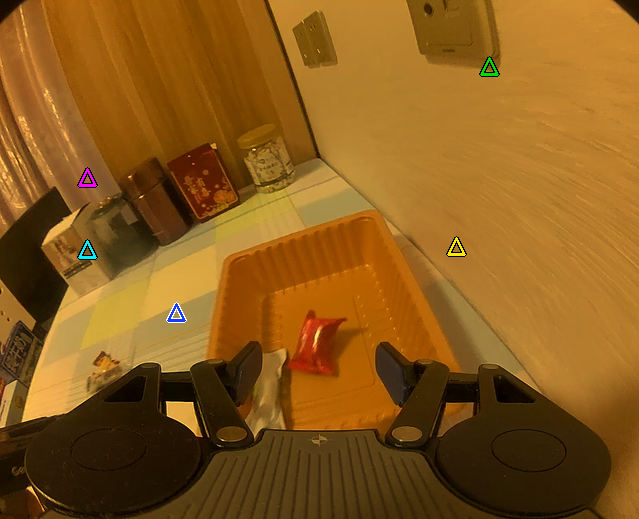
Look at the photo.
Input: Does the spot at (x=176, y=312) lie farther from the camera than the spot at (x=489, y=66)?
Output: yes
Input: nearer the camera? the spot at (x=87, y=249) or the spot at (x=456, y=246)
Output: the spot at (x=456, y=246)
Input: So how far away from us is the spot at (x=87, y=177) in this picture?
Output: around 47.7 inches
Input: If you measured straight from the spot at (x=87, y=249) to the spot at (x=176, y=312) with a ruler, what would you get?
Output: around 13.9 inches
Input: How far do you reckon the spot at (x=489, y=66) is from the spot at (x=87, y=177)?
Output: around 70.5 inches
